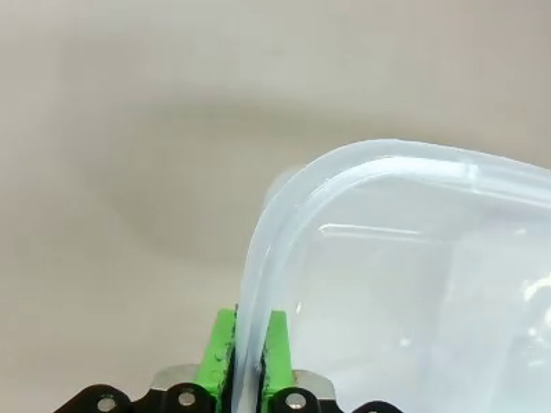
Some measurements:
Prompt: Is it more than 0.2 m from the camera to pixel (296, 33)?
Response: Yes

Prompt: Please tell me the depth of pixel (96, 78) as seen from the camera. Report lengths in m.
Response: 0.282

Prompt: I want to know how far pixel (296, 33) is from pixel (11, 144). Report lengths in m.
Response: 0.193

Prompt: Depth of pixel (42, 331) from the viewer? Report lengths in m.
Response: 0.312

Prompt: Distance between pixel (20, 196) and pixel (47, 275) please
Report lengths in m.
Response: 0.056

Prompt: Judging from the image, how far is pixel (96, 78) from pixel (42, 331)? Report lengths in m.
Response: 0.175

